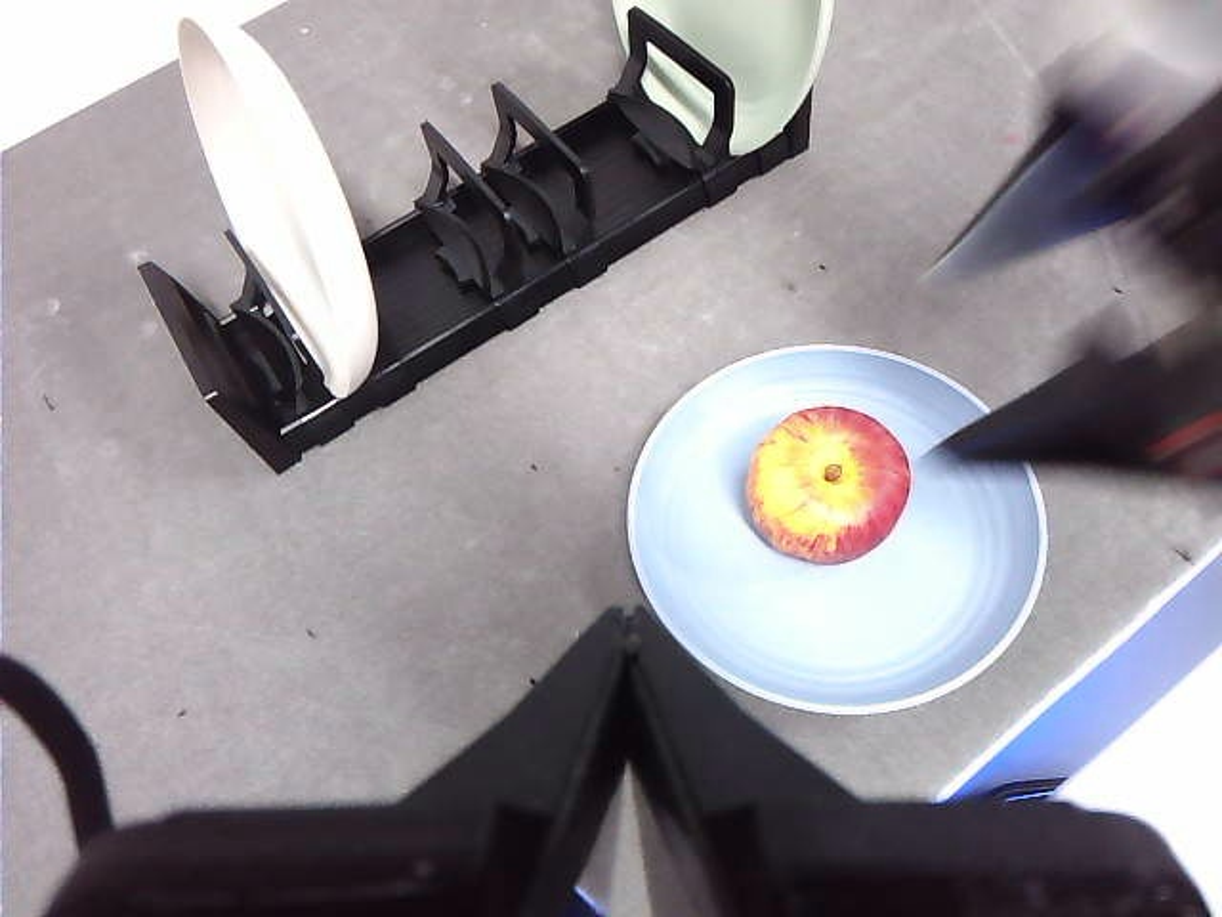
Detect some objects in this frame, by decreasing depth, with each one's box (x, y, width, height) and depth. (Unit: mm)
1. black dish rack: [139, 8, 672, 464]; 538 mm
2. white plate: [613, 0, 221, 155]; 511 mm
3. white plate: [179, 19, 199, 378]; 499 mm
4. light blue plate: [628, 346, 418, 367]; 414 mm
5. red apple: [747, 407, 164, 157]; 410 mm

